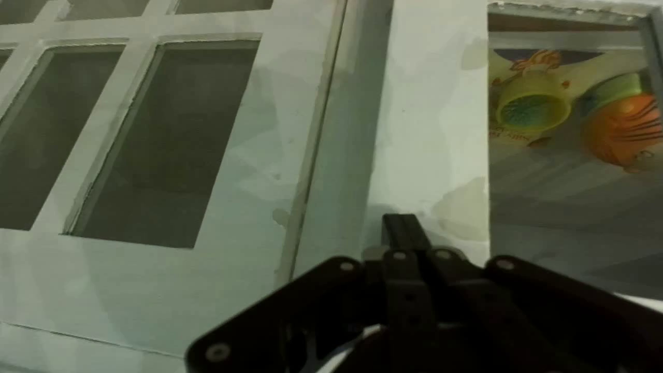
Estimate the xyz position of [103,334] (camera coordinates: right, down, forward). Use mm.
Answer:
(-134, 84, 221)

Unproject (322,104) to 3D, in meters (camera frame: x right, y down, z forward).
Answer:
(-0.008, -0.061, 0.274)

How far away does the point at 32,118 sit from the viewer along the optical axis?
1.124ft

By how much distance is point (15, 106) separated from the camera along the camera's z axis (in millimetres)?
350

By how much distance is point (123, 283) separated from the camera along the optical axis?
0.763 feet

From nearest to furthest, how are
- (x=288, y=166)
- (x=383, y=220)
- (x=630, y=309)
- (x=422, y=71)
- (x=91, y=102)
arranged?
(x=630, y=309)
(x=383, y=220)
(x=422, y=71)
(x=288, y=166)
(x=91, y=102)

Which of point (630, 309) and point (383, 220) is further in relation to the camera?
point (383, 220)

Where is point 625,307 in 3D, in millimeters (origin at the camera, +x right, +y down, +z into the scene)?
(76, 31, 99)

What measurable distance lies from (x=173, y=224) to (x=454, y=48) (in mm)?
211

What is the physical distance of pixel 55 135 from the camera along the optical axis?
32.7cm

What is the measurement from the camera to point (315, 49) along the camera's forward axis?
294 mm

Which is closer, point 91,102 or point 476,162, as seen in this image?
point 476,162

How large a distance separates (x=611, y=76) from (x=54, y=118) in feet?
1.564

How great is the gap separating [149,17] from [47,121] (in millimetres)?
131

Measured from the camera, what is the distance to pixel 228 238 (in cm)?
23.3

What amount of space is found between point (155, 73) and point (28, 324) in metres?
0.212

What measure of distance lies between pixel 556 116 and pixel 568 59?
0.168 feet

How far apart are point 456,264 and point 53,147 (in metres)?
0.345

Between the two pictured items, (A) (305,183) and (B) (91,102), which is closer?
(A) (305,183)

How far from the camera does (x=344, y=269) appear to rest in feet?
0.383

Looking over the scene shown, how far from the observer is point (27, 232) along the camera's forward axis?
0.859ft

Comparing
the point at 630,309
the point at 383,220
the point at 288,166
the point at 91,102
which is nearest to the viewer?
the point at 630,309

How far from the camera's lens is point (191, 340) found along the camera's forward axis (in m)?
0.211
